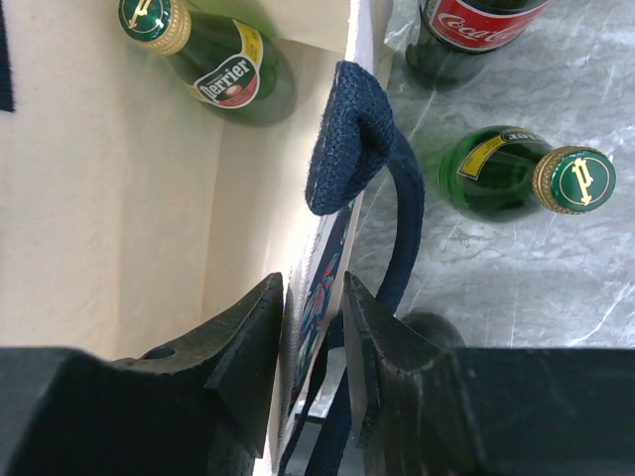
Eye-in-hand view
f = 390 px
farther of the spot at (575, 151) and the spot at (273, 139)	The spot at (273, 139).
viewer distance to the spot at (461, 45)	20.5 cm.
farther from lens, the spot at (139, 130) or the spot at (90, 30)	The spot at (139, 130).
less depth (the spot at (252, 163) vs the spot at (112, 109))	The spot at (112, 109).
